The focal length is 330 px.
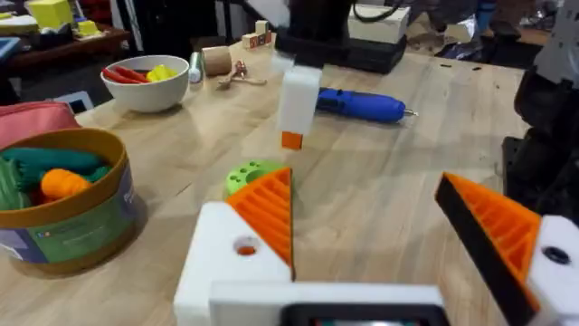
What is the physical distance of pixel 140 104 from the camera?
0.573m

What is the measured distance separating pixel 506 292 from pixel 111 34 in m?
1.640

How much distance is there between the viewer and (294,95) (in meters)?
0.314

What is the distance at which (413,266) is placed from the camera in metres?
0.341

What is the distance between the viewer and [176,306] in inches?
4.55

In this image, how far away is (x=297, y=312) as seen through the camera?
0.338 feet

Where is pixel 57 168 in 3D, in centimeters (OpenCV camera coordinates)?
(-24.0, 0.3, 34.5)

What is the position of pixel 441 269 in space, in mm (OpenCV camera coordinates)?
(159, 106, 339)

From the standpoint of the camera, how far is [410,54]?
89.0 centimetres

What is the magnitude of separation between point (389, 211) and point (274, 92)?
1.259 feet

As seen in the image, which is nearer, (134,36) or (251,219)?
(251,219)

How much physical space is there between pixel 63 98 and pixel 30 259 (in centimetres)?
131.3

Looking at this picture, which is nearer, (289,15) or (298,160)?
(289,15)

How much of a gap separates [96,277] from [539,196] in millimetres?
507

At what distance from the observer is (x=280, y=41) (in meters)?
0.278

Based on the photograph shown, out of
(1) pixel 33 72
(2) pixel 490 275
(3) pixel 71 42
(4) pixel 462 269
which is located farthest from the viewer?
(1) pixel 33 72

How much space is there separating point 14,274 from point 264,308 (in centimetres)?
35.9

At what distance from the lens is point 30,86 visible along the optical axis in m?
2.849

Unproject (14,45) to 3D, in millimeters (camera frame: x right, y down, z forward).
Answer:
(-964, -426, 1164)

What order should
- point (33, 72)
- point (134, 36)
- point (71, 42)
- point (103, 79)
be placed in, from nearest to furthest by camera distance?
1. point (103, 79)
2. point (71, 42)
3. point (134, 36)
4. point (33, 72)

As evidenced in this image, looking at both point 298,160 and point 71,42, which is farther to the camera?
point 71,42

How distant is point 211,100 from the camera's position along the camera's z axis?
2.170 feet

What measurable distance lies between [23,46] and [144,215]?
125.8 centimetres
